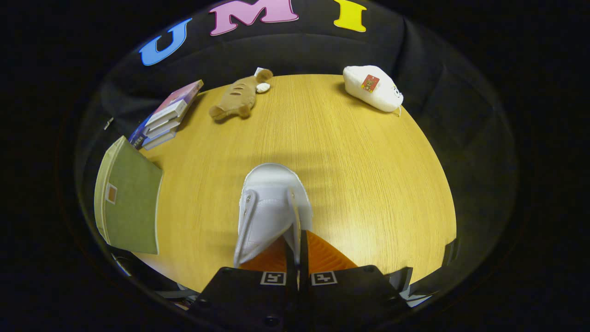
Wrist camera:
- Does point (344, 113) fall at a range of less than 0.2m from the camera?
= no
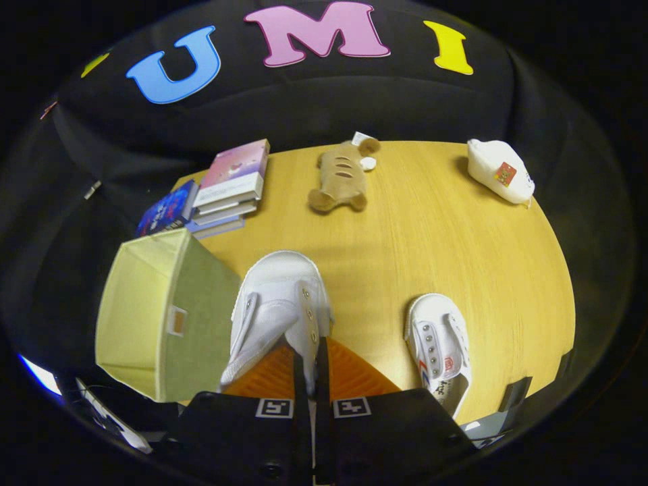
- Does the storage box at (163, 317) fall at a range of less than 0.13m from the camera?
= no
